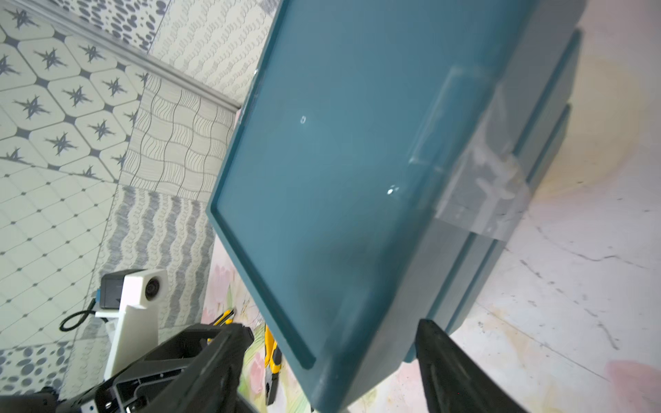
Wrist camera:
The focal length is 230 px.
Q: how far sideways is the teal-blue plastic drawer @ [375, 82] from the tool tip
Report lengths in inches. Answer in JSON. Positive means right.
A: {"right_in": 0.8}
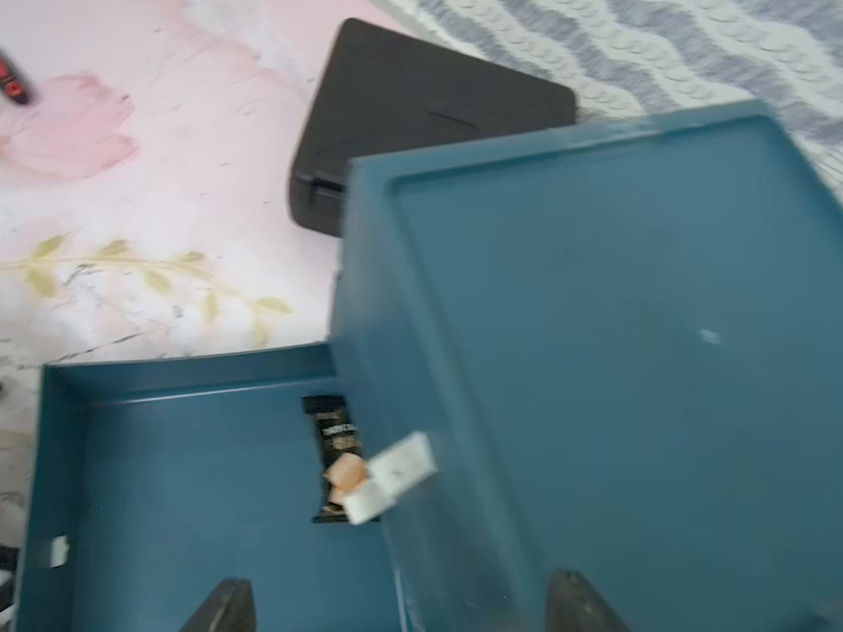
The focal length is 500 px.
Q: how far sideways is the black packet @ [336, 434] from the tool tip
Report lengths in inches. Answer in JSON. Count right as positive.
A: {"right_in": -1.7}
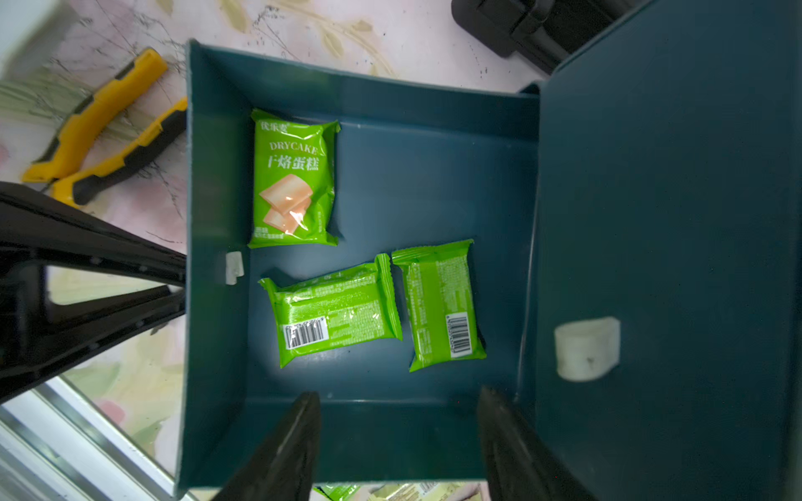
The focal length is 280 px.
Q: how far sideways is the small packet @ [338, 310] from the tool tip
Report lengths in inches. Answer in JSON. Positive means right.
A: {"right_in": -1.5}
